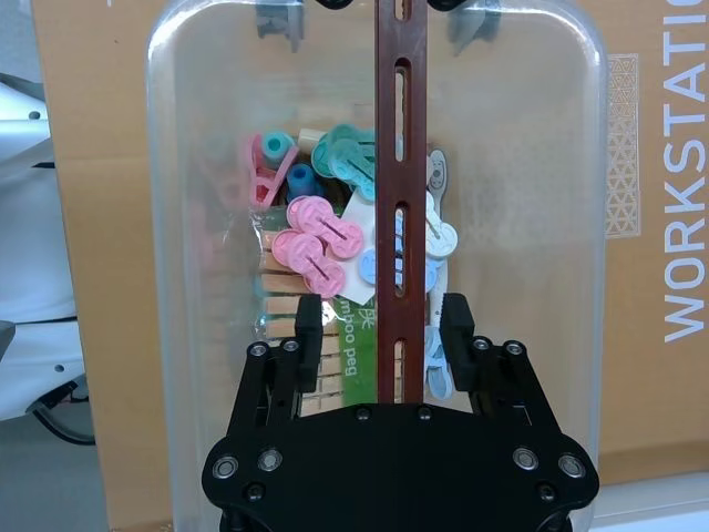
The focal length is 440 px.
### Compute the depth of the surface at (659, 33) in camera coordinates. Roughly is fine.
350 millimeters.

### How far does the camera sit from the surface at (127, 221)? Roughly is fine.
324 millimeters.

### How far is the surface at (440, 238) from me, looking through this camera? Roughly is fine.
295 millimeters.

